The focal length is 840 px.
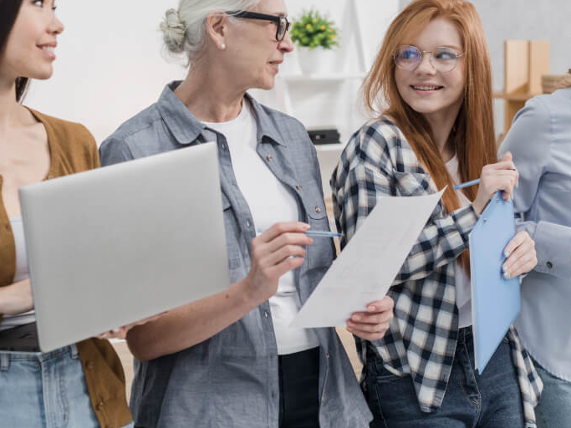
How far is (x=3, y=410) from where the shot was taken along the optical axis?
1.23 meters

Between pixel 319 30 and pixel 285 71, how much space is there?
26cm

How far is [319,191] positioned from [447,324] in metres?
0.33

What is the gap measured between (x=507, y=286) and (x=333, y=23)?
2.69 metres

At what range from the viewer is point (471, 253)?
1332 millimetres

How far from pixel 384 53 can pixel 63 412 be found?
0.86m

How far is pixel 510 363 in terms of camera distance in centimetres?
158

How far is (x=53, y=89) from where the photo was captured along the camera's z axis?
3.47m

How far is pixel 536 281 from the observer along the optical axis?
5.84 feet

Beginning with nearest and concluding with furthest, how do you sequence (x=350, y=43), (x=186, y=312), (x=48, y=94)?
1. (x=186, y=312)
2. (x=48, y=94)
3. (x=350, y=43)

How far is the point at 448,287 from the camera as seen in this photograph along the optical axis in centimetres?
149

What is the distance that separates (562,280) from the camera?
1751 mm

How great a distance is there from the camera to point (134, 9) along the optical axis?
11.8ft

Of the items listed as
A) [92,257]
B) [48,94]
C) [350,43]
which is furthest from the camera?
[350,43]

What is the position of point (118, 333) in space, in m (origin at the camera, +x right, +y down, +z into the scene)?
(-0.25, 0.18, 1.28)

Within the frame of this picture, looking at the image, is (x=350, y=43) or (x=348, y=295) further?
(x=350, y=43)

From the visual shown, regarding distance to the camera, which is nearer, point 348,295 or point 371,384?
point 348,295

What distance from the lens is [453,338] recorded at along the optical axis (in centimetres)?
148

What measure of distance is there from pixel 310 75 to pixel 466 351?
265 centimetres

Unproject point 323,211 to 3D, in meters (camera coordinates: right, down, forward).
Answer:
(0.07, 0.00, 1.53)

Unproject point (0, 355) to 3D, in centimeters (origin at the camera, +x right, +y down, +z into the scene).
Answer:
(-42, 21, 124)

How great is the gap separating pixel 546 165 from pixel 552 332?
35 cm

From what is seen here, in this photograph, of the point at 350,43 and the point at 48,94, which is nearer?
the point at 48,94
